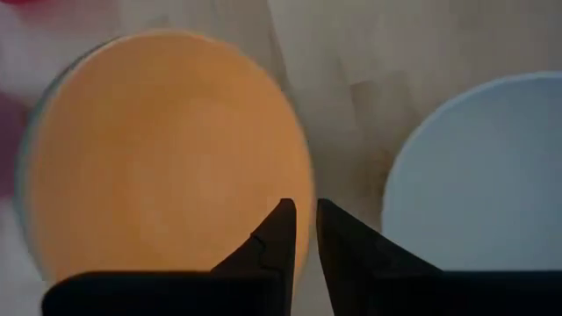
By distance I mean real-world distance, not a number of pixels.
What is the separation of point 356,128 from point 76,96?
18.9cm

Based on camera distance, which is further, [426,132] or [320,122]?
[320,122]

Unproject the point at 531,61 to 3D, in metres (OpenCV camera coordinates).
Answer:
(0.180, -0.072, 0.203)

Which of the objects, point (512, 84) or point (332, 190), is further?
point (332, 190)

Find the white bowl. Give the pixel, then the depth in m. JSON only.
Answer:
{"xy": [478, 175], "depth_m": 0.189}

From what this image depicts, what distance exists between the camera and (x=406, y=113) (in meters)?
0.217

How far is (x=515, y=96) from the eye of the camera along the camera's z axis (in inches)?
6.14

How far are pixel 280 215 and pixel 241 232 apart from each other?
123 mm

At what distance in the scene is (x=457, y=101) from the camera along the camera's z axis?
147 mm

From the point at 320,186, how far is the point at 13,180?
0.267 m

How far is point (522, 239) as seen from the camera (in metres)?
0.183

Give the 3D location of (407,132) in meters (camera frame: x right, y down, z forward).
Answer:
(0.095, -0.022, 0.217)

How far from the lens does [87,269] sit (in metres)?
0.178

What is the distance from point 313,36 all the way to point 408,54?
7.6cm

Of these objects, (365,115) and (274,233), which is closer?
(274,233)

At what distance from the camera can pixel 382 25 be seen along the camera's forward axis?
220mm

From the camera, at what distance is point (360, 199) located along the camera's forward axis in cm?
22.2

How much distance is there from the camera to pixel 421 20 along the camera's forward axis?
0.706 feet
